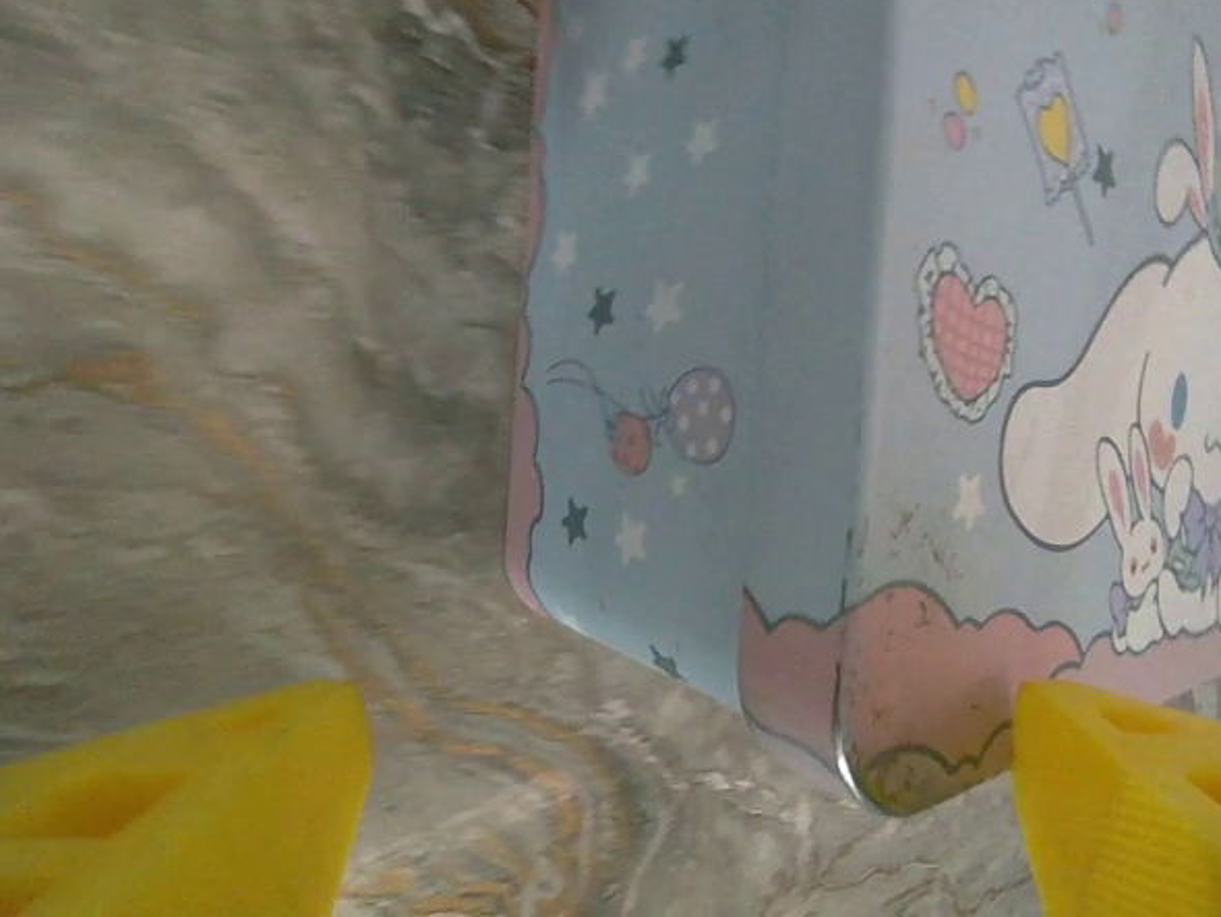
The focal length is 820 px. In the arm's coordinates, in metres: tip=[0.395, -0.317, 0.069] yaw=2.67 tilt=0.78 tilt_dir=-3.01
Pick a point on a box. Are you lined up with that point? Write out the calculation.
Box: at (921, 338)
Going straight down, the gripper lands at: (683, 727)
Offset right in the picture: about 0.011 m
Offset up in the picture: about 0.044 m
Picture right, in the arm's axes = (cos(yaw), sin(yaw)) = (cos(2.67), sin(2.67)) = (-0.891, 0.454)
Picture up, in the arm's axes = (-sin(yaw), cos(yaw)) = (-0.454, -0.891)
Move = offset right * picture right + offset up * picture up = 0.011 * (-0.891, 0.454) + 0.044 * (-0.454, -0.891) = (-0.030, -0.034) m
Goal = tip + move = (0.395, -0.317) + (-0.030, -0.034) = (0.365, -0.351) m
Length of the move = sqrt((-0.030)^2 + (-0.034)^2) = 0.045 m
Lined up (within 0.02 m)? 0.045 >= 0.02, so no
